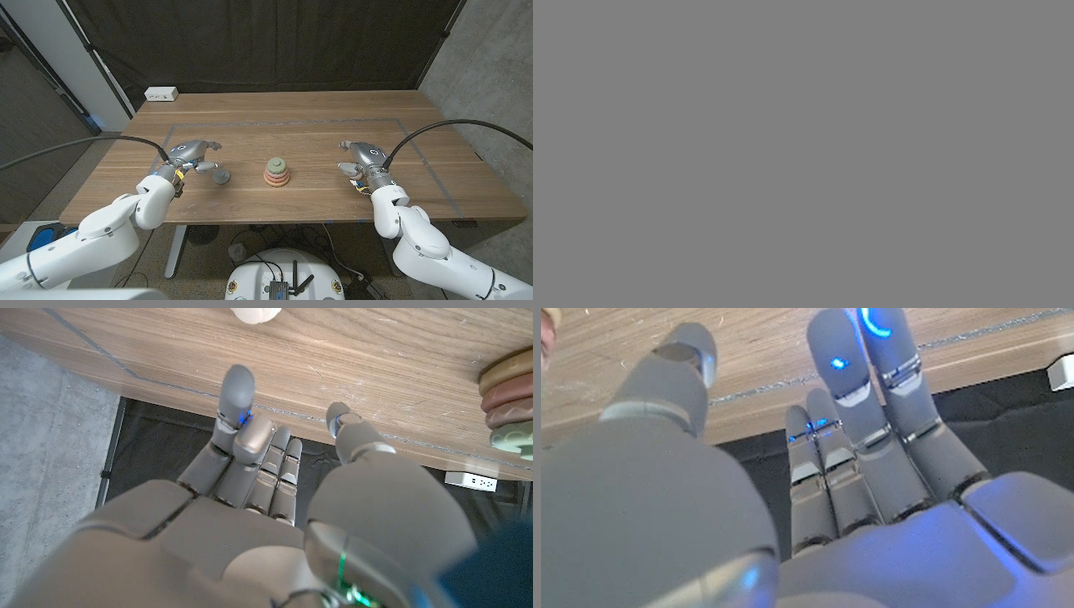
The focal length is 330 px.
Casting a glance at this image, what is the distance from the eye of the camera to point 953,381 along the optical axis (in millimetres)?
567

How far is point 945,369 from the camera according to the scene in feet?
1.632

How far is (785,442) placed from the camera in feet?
2.459

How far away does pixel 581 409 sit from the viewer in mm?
471

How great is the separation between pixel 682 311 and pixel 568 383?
7.44 inches

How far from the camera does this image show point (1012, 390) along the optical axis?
1.920 feet

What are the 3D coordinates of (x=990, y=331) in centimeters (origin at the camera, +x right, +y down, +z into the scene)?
(23.2, -14.6, 38.0)

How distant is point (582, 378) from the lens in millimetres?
384

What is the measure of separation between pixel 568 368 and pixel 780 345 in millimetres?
206

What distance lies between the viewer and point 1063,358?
50.2cm

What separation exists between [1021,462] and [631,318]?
629mm

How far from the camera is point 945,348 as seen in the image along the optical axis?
41.2 centimetres

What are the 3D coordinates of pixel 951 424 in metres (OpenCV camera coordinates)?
(0.292, -0.061, 0.622)

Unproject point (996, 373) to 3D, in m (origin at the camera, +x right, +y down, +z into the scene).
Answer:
(0.345, -0.143, 0.549)

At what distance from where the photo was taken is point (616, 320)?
0.284 m
